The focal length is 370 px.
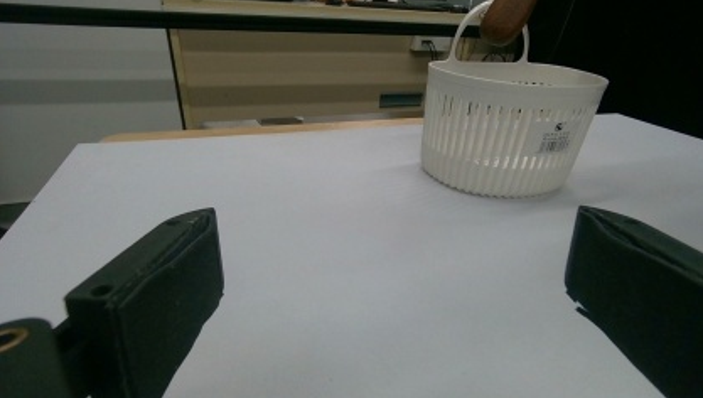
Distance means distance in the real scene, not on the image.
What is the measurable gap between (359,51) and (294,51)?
269 mm

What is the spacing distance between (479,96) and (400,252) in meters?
0.141

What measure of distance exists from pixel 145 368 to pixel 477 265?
0.216 meters

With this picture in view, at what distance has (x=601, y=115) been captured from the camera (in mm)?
617

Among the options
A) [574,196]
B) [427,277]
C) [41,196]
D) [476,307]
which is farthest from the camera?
[574,196]

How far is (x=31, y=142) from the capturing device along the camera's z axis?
1.190 m

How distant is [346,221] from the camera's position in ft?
0.925

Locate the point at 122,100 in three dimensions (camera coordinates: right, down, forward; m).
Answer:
(-0.775, -0.333, 1.235)

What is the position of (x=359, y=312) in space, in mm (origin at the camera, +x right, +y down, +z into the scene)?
(5, 62, 200)

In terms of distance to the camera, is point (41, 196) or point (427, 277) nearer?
point (427, 277)

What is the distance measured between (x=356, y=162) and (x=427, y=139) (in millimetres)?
78

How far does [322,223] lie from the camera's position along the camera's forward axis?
279 mm

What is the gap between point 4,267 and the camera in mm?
219

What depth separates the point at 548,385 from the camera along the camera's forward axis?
16.5 cm

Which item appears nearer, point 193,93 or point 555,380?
point 555,380

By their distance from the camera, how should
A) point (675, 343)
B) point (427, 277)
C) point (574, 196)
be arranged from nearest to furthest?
point (675, 343), point (427, 277), point (574, 196)

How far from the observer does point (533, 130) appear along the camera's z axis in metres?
0.291

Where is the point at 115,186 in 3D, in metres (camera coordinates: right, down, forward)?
(-0.202, -0.011, 0.314)

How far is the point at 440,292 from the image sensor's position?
217 mm

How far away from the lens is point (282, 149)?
409mm

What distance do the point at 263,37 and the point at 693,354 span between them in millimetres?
1442

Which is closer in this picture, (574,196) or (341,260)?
(341,260)

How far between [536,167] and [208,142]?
0.338m
